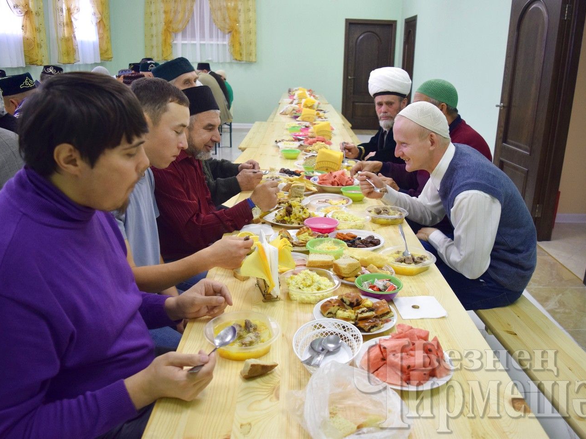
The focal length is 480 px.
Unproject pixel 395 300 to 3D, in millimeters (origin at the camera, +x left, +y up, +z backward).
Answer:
(-340, -267, -1566)

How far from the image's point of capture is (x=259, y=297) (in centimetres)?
160

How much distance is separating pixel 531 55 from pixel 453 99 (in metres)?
1.84

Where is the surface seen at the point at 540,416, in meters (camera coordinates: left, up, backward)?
(-0.88, -0.70, -1.67)

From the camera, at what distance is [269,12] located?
415 inches

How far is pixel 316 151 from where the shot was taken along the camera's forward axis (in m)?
3.89

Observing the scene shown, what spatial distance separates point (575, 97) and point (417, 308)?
4.16 metres

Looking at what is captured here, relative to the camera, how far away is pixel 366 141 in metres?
9.90

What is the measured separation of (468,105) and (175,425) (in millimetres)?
5918

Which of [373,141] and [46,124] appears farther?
[373,141]

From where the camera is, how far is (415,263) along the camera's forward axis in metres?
1.80

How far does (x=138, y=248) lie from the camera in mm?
1982

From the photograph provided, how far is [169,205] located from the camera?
221cm

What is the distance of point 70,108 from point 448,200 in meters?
1.61

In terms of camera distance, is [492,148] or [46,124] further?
[492,148]

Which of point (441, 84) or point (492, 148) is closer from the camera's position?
point (441, 84)

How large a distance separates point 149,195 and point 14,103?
9.03ft

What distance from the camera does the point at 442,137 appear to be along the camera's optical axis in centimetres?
219

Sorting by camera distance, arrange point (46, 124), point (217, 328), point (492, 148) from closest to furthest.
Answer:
point (46, 124) < point (217, 328) < point (492, 148)

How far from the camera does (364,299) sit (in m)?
1.48

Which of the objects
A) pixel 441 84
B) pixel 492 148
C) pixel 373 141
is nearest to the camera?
pixel 441 84

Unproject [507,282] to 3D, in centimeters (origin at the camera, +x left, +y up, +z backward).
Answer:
(-96, -29, -212)

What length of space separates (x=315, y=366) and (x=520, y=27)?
4.49 m
